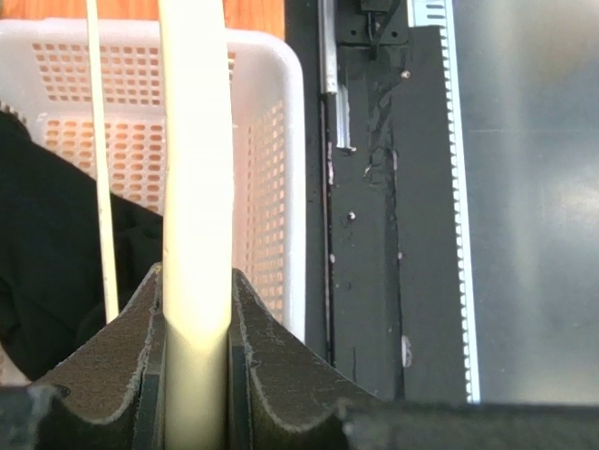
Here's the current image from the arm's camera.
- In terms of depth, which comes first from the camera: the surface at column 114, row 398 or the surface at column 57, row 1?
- the surface at column 114, row 398
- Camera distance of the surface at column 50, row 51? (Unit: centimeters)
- 43.8 cm
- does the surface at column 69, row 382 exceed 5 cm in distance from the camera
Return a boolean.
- true
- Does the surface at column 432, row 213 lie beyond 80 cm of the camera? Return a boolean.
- false
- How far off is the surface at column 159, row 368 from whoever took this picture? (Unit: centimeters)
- 8.7 cm
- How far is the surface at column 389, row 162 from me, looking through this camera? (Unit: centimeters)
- 57.0 cm
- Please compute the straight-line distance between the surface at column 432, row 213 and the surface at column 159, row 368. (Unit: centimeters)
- 50.2 cm
